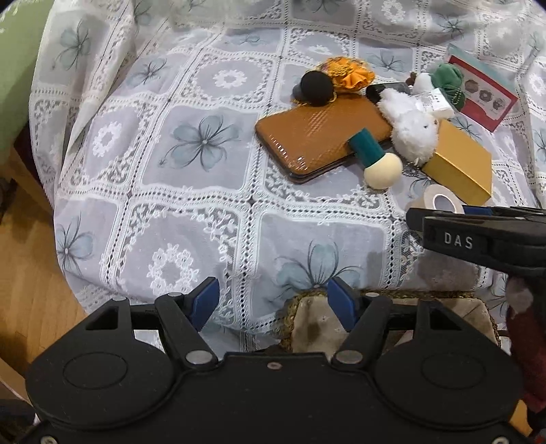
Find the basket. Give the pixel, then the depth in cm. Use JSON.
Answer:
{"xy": [478, 314], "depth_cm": 20.3}

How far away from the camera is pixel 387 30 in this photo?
31.6 cm

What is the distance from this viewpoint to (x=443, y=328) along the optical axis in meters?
0.072

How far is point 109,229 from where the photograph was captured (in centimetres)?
19.7

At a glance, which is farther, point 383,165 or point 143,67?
point 143,67

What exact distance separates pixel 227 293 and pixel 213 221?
0.195 feet

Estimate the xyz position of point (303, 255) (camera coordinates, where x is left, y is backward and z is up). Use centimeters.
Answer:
(-2.1, -19.3, -2.5)

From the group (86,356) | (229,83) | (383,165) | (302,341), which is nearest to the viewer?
(86,356)

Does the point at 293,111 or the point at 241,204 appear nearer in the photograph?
the point at 241,204

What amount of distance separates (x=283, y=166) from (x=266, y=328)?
14.7cm

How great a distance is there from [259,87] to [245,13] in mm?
206

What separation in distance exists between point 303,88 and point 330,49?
0.224 meters

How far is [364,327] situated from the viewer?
0.074 metres

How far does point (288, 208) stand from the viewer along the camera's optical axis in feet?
0.694

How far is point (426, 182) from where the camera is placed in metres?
0.238

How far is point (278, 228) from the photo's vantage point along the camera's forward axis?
19.9 centimetres

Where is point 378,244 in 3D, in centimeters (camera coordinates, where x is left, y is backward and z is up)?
(-8.4, -19.8, -1.8)

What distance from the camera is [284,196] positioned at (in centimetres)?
21.6
